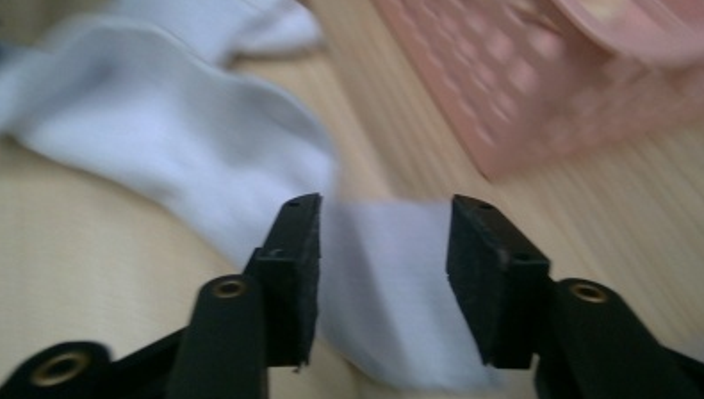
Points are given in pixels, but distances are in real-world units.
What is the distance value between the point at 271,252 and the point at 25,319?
4.43 inches

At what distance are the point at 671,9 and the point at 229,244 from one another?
12.07 inches

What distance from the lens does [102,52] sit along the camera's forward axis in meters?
0.15

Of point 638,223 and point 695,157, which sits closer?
point 638,223

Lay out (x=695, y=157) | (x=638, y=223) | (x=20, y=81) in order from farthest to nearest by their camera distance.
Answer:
(x=695, y=157)
(x=638, y=223)
(x=20, y=81)

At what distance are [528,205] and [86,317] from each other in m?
0.18

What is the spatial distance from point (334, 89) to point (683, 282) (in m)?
0.17

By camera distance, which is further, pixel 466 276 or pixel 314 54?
pixel 314 54

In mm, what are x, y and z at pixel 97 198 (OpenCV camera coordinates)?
(-100, 0, 150)

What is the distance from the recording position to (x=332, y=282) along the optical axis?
13.7 centimetres

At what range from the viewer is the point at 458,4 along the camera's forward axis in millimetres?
152

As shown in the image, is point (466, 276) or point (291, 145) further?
point (291, 145)

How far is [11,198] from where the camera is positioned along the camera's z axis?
0.15 m

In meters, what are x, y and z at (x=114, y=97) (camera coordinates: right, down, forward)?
(-0.097, -0.042, 0.156)

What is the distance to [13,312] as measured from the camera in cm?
12.8

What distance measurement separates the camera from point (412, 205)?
6.48 inches

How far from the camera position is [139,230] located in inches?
5.76

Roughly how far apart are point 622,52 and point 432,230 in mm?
88

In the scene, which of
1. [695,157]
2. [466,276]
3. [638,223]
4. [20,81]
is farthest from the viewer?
[695,157]

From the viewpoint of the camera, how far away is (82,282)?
135mm

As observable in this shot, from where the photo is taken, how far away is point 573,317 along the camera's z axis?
2.42 inches

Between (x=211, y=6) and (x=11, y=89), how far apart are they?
0.09 metres

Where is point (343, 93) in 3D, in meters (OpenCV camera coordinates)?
(-0.004, -0.052, 0.190)
